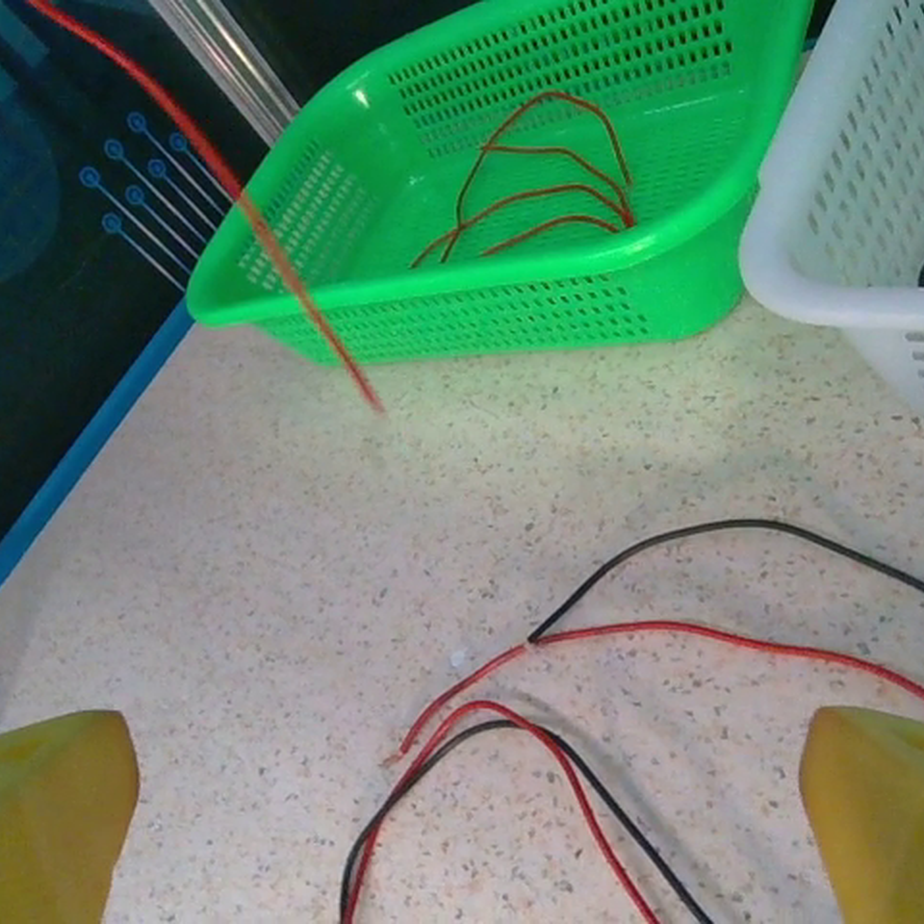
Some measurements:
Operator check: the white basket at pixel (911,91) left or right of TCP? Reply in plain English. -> Compared with the jaws, the white basket at pixel (911,91) is off to the right.
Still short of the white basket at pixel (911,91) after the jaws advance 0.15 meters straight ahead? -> yes
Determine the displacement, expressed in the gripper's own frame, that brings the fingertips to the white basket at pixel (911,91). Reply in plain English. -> Using the gripper's own axes, the move from the fingertips to the white basket at pixel (911,91) is 0.177 meters right, 0.076 meters up and 0.262 meters forward.
